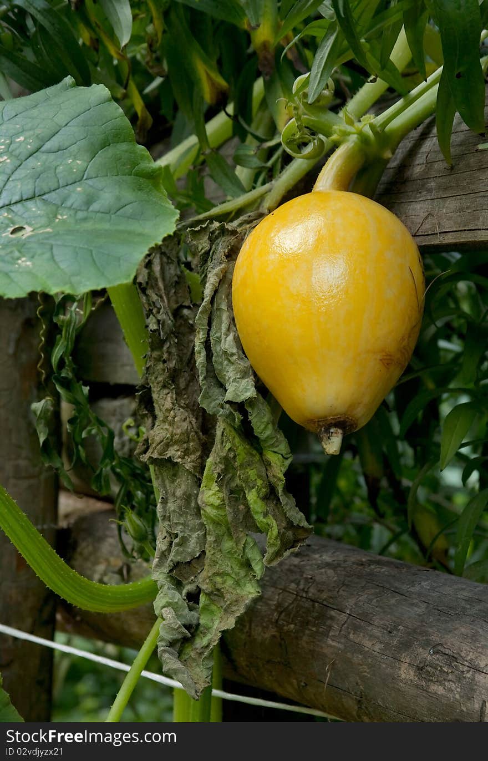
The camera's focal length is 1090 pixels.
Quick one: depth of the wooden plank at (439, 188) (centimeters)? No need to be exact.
70
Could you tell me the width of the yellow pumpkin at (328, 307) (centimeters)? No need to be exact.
11
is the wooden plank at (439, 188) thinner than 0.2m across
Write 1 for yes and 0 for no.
1
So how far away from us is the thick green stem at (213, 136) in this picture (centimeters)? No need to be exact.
89
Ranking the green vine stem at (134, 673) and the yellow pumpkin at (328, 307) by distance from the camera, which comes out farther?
green vine stem
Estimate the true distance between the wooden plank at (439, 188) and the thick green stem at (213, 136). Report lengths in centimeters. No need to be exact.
26
